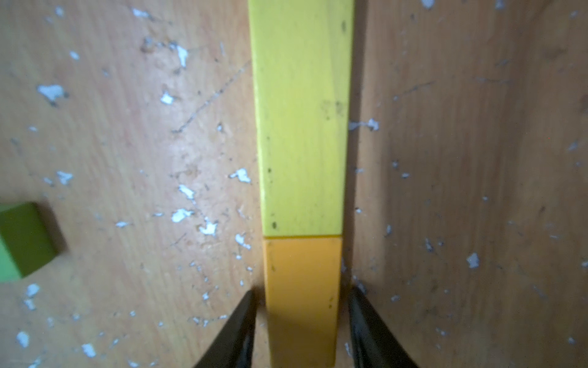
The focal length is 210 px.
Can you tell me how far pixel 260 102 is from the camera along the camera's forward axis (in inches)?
2.47

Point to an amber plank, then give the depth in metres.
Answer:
(302, 287), 0.078 metres

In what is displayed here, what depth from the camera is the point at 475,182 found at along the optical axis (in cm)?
8.4

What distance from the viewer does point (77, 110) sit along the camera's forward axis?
2.87 inches

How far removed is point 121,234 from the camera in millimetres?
86

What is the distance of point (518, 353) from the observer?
0.11m

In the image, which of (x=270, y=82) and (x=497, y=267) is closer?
(x=270, y=82)

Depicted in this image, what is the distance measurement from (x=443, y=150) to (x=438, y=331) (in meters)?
0.09

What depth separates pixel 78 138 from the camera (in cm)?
7.5

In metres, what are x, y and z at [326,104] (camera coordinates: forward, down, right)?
(0.063, -0.022, 0.009)

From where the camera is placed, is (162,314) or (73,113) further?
(162,314)

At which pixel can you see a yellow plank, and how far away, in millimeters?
[302,128], 65 millimeters

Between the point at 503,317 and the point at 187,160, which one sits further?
the point at 503,317

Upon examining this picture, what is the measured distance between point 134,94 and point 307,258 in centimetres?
8.2

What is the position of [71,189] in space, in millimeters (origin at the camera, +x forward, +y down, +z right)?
(80, 2, -88)

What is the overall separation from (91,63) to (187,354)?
124 millimetres

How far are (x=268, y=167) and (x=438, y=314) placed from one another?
109 mm

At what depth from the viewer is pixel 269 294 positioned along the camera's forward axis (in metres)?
0.08

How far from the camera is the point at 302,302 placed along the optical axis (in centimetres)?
8.0
